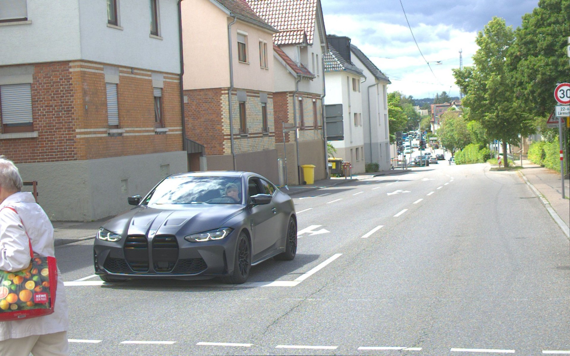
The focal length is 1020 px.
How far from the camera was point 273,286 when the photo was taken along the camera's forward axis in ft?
41.5

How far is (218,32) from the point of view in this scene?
42.0 m

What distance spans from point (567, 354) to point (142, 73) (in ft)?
80.5

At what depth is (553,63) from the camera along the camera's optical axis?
4374cm

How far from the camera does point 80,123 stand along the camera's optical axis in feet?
89.7

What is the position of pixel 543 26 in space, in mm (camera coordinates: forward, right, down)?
(45389, 11604, -6541)

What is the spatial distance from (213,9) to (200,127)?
489 centimetres

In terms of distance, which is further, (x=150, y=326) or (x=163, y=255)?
(x=163, y=255)

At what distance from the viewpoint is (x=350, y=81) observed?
76.4 m

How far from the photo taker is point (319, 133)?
59814 millimetres

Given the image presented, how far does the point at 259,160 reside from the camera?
44877 millimetres

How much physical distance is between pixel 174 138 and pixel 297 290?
2215cm

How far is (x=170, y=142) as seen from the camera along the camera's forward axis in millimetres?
33431

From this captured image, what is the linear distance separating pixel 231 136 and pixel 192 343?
33553 millimetres

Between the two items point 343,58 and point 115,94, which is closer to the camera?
point 115,94

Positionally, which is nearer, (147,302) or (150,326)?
(150,326)

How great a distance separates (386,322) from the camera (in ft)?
31.8

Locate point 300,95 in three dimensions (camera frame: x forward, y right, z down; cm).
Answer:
(5512, 94, -424)

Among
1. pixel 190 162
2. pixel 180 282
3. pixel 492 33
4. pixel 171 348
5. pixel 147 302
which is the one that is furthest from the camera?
pixel 492 33

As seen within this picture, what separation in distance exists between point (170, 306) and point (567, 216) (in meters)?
13.9

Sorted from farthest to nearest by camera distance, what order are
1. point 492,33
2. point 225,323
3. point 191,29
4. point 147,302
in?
point 492,33 > point 191,29 > point 147,302 > point 225,323

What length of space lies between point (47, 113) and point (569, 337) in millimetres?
21036

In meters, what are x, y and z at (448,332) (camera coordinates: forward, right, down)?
(8.99, 1.46, 1.39)
